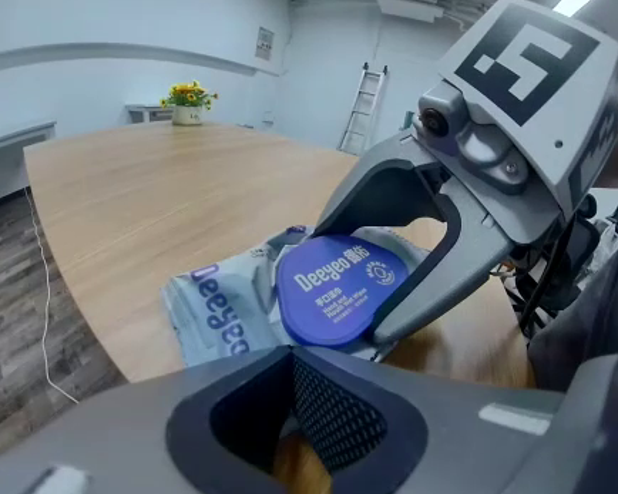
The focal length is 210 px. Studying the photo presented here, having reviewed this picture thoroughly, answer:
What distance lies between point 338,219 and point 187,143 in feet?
1.67

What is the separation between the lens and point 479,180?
97 millimetres

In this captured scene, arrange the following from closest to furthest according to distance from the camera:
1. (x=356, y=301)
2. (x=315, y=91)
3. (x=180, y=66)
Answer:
(x=356, y=301) < (x=180, y=66) < (x=315, y=91)

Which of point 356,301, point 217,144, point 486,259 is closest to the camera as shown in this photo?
point 486,259

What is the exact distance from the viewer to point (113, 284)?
114 mm

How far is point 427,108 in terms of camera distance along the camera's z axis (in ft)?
0.32

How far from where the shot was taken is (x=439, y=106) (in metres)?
0.09

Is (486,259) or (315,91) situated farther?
(315,91)

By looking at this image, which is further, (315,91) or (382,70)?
(315,91)

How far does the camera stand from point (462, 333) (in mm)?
150

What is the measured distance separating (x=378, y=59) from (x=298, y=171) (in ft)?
13.51

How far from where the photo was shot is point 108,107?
156.8cm

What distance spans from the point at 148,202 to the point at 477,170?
0.968 ft

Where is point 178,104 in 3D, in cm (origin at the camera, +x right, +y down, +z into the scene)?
(-49.4, -55.5, 64.6)

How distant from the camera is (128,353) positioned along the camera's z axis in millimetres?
84

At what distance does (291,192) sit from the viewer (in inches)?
12.19

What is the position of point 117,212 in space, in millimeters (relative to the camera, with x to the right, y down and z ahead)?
(-203, -36, 176)

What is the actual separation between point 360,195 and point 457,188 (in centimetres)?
7.0

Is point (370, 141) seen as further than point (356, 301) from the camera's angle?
Yes

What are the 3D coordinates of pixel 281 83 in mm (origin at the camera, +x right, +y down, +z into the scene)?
(-501, -3297, 3647)

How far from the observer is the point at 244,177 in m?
0.33

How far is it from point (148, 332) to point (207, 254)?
0.08m

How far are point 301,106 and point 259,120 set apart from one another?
86.9 centimetres
